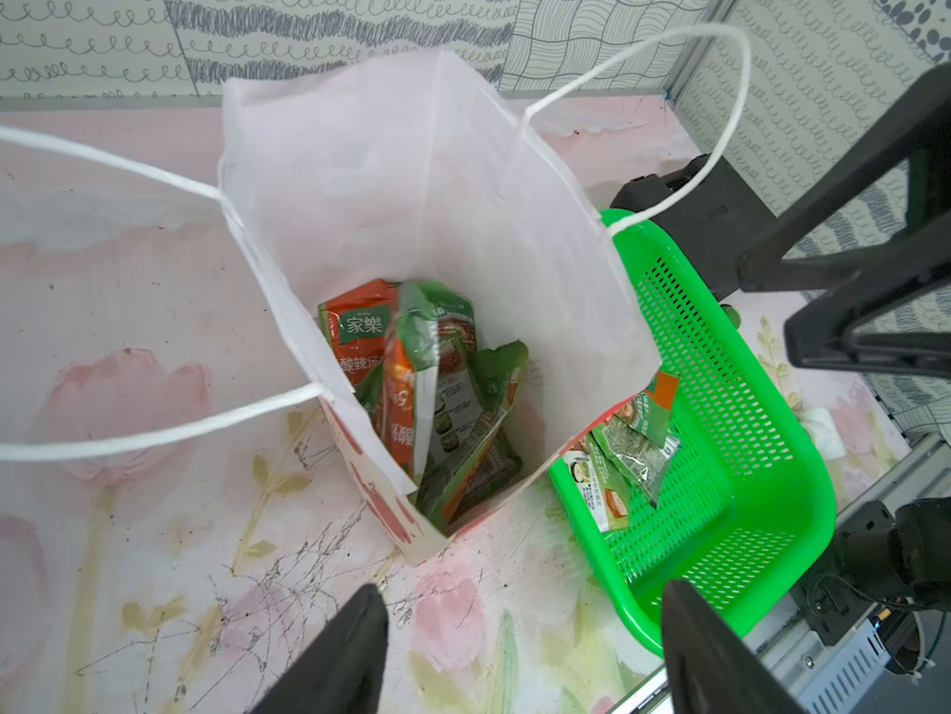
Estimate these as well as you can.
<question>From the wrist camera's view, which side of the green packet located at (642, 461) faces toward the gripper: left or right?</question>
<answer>left</answer>
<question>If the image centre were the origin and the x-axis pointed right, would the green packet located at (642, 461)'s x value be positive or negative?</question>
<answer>positive</answer>
